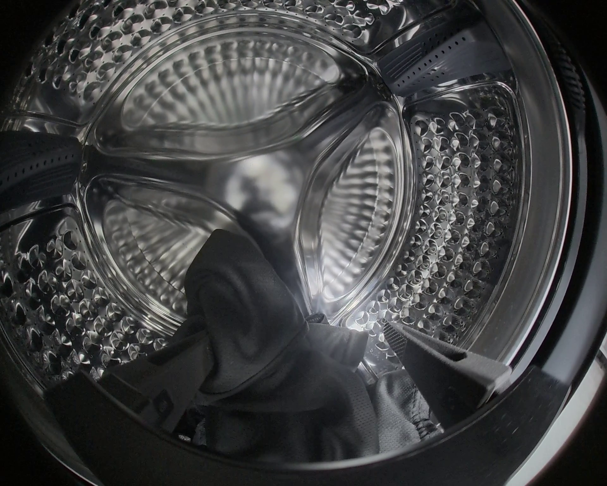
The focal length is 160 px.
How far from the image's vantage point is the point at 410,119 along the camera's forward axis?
190 mm

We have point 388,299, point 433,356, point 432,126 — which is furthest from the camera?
point 388,299

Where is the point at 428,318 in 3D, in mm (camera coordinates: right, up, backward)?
(177, -106, -183)

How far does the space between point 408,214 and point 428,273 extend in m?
0.109

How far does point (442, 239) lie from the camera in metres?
0.196

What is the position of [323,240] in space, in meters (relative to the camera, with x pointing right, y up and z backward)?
(0.029, 0.003, -0.225)

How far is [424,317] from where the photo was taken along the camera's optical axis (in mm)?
188

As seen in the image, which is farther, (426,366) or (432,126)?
(432,126)

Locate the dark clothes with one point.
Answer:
[254,328]

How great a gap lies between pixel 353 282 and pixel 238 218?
0.754 feet

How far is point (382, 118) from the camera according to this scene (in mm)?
195

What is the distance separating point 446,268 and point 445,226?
0.060 meters

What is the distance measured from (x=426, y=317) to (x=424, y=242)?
115 millimetres

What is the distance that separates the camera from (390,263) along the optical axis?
27.9 centimetres

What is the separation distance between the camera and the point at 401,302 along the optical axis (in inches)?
9.12

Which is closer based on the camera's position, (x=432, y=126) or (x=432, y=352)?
(x=432, y=352)

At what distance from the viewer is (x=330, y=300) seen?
0.911ft

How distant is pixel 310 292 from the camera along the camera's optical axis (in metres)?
0.239
